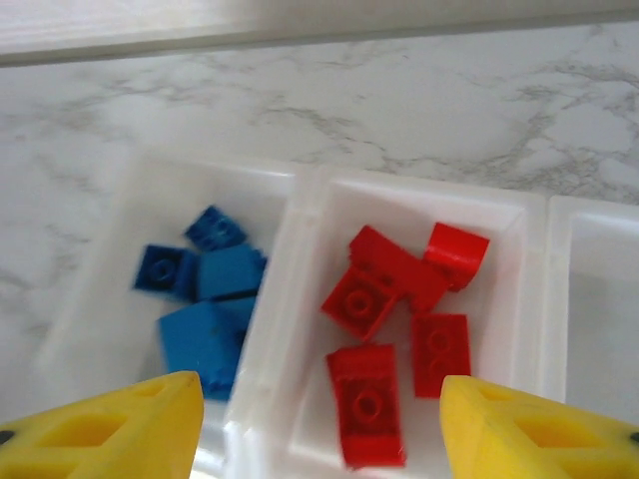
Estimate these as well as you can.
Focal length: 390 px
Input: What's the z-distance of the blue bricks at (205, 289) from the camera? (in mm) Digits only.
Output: 253
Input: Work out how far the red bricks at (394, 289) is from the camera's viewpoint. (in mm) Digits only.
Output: 231
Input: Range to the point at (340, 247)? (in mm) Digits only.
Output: 248
